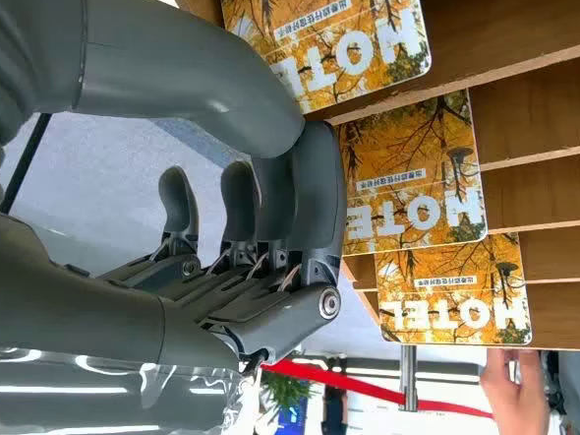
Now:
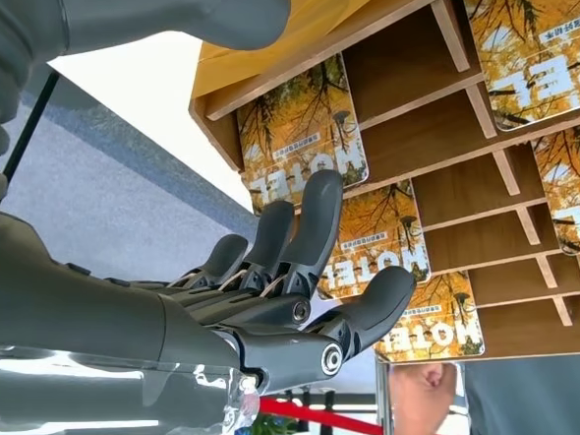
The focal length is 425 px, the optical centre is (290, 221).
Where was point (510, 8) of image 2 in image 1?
out of view
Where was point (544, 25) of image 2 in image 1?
out of view
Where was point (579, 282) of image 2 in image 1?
out of view
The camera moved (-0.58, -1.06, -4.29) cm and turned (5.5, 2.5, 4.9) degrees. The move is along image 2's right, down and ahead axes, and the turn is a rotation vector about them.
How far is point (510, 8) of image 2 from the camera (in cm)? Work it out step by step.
In image 1: out of view, so can't triangulate
Depth by eye ≈ 11.9 cm
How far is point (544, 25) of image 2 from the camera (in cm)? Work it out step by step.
In image 1: out of view, so can't triangulate
Depth by eye ≈ 11.4 cm
